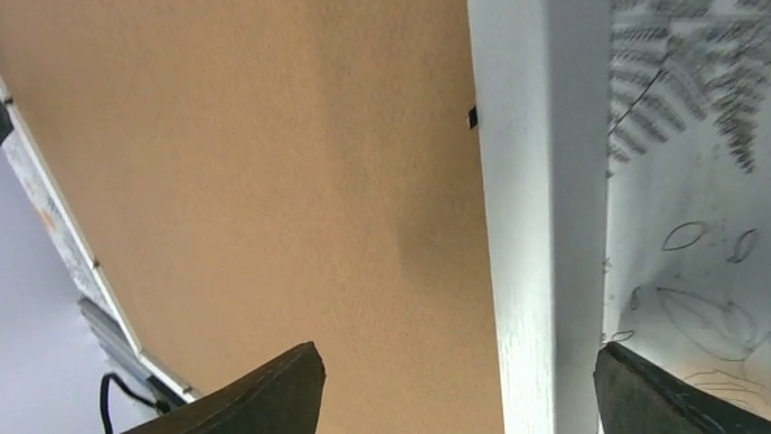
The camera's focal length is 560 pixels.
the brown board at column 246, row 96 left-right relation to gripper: left
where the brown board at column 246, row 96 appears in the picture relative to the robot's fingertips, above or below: above
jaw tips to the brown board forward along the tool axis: 0.095 meters
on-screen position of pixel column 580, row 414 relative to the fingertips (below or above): below
